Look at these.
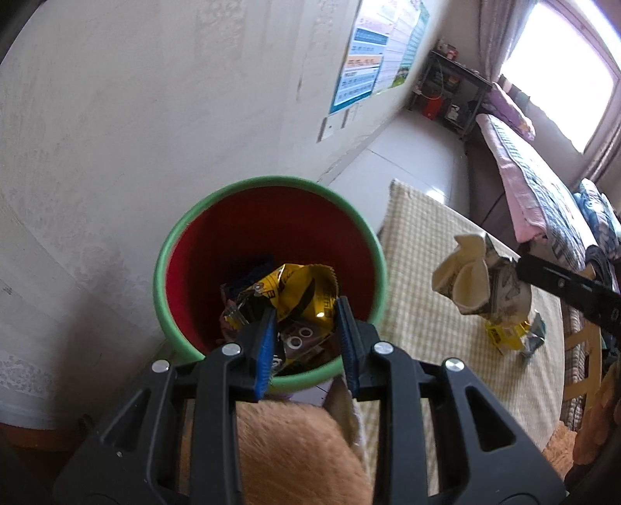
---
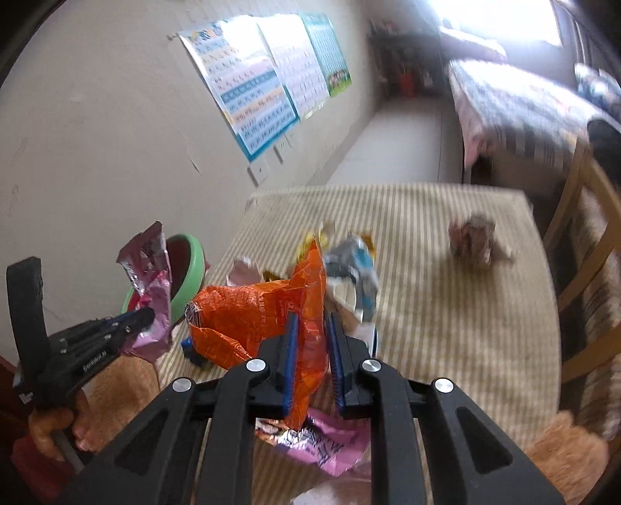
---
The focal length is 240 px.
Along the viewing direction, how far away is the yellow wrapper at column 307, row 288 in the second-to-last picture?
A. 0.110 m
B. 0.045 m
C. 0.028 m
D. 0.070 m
A. 0.110 m

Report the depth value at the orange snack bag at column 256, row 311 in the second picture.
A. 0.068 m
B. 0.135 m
B. 0.135 m

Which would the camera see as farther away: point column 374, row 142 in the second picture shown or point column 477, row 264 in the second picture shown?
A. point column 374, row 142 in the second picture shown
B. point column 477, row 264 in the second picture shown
A. point column 374, row 142 in the second picture shown

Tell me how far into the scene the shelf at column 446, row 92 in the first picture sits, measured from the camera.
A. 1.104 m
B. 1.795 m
B. 1.795 m

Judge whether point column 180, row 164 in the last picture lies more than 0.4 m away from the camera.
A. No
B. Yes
B. Yes

